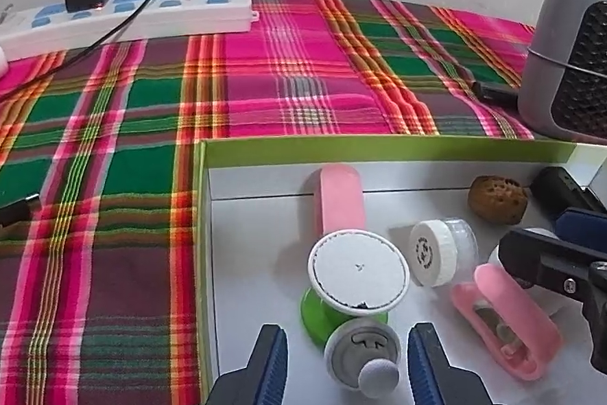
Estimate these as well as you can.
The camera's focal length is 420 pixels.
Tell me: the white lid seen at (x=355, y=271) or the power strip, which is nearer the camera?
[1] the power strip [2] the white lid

[2] the white lid

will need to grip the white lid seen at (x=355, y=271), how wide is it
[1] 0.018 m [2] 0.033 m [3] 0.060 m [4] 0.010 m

[2] 0.033 m

